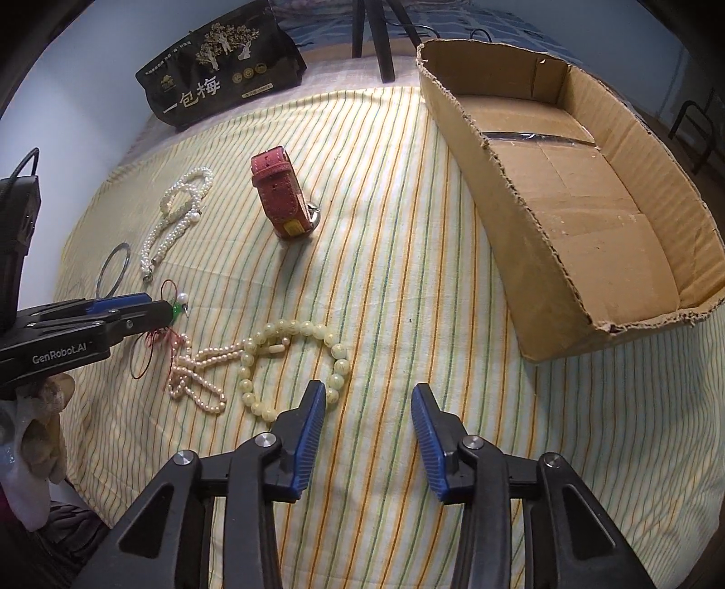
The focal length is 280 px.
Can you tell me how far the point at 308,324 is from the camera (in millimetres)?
145

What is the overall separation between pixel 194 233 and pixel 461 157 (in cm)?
21.2

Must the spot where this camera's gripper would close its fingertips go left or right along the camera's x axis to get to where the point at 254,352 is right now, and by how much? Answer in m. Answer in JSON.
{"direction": "left", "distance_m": 0.062}

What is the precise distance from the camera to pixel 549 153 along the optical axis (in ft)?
0.518

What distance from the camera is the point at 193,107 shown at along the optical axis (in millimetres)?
269

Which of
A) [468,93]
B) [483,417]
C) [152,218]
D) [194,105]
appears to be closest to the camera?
[483,417]

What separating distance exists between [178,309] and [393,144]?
204mm

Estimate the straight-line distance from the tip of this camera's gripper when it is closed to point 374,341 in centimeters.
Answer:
2.6

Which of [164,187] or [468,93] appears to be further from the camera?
[164,187]

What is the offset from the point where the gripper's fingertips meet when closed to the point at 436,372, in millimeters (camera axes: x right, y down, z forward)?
(33, -9, 1)

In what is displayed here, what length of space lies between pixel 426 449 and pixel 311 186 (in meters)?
0.180

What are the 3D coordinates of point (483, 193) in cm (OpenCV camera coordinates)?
(6.0, -6.1, 12.2)

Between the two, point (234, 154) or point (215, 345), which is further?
point (234, 154)

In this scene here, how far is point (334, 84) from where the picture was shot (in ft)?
0.821

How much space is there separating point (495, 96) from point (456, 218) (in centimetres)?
17.8

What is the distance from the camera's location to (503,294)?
0.135 m

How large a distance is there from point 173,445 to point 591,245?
29.9 cm

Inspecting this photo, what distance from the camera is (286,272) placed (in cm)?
16.2

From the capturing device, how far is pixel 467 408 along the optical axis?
121 mm

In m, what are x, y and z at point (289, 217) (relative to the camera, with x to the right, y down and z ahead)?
(-0.040, -0.051, 0.137)

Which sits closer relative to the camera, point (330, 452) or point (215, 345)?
point (330, 452)

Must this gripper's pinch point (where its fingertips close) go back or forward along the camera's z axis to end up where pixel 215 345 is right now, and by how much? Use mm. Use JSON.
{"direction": "forward", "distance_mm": 27}

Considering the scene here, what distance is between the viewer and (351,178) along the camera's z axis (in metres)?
0.180

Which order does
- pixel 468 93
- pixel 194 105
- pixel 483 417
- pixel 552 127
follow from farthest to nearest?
1. pixel 194 105
2. pixel 468 93
3. pixel 552 127
4. pixel 483 417

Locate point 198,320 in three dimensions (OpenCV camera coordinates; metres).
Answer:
(-0.112, 0.004, 0.165)

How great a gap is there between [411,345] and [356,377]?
31mm

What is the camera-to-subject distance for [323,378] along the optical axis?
138mm
